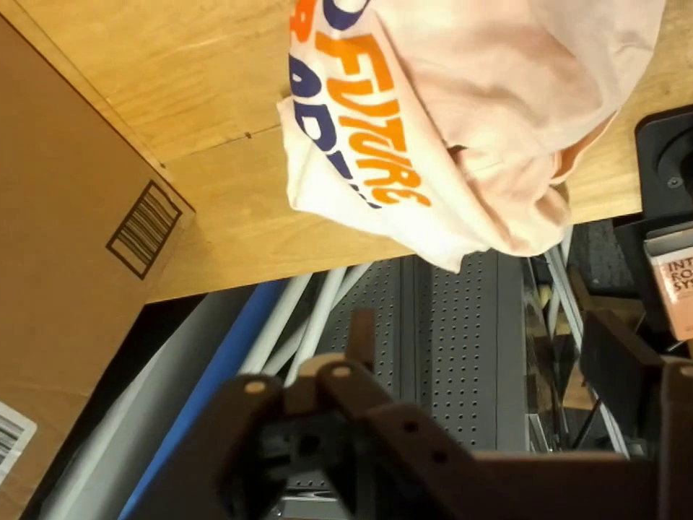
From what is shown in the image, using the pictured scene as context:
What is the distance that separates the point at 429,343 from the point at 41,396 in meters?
0.876

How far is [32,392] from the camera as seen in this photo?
13.01 inches

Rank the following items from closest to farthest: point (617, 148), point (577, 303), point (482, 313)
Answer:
1. point (617, 148)
2. point (482, 313)
3. point (577, 303)

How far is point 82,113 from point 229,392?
14.29 inches

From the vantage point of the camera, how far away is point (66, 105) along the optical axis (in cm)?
39.4

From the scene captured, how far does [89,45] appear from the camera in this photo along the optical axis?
0.377m

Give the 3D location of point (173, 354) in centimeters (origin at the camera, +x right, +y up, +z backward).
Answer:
(-38.8, -21.5, -122.7)

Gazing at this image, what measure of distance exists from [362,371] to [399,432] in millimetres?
31

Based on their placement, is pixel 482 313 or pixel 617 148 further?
pixel 482 313

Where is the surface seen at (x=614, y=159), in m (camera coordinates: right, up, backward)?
(0.184, 0.069, -0.351)

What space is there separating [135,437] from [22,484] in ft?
2.810

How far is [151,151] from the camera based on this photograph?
0.438 metres

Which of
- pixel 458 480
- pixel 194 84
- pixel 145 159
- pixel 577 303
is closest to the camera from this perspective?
pixel 458 480

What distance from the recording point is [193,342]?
1.284 m

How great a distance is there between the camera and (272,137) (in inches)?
15.89

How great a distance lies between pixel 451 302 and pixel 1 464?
982 millimetres

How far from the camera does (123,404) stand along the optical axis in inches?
42.91

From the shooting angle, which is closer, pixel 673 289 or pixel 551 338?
pixel 673 289

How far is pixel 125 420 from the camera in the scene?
42.77 inches

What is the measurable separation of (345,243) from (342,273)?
2.203ft

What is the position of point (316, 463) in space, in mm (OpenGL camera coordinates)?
(-6, -45, -118)

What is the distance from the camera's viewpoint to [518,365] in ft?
3.357

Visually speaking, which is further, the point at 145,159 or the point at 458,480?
the point at 145,159
